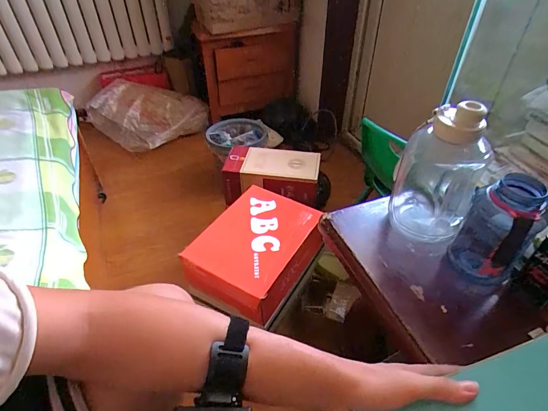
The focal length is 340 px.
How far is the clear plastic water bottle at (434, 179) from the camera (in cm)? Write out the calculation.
Opposite edges: (474, 100), (412, 239)
True span ≈ 25.6 cm
Span in pixels = √((474 − 412)² + (239 − 100)²) = 152 px
Depth = focal length × true span / span in pixels = 340 × 25.6 / 152 = 57.3 cm
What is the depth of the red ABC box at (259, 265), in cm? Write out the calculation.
Opposite edges: (286, 197), (214, 306)
True span ≈ 32.4 cm
Span in pixels = √((286 − 214)² + (306 − 197)²) = 131 px
Depth = focal length × true span / span in pixels = 340 × 32.4 / 131 = 84.1 cm
